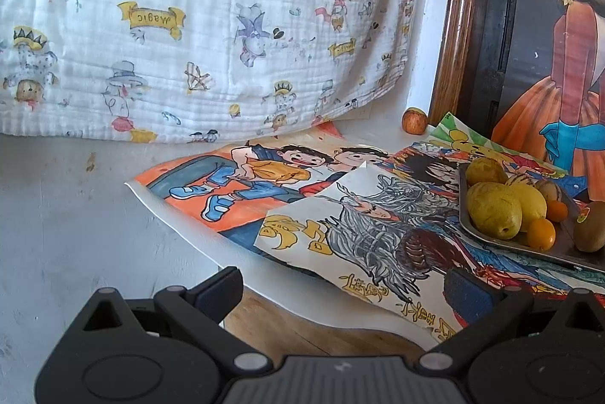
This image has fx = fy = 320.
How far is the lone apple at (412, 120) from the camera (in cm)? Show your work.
True size ≈ 6.4 cm
Edges: (401, 117), (426, 125)
Size in pixels = √((426 − 401)² + (125 − 117)²) = 26 px
Depth = focal length × true size / size in pixels = 320 × 6.4 / 26 = 78.8 cm
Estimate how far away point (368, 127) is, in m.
0.702
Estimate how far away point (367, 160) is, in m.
0.489
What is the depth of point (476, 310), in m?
0.104
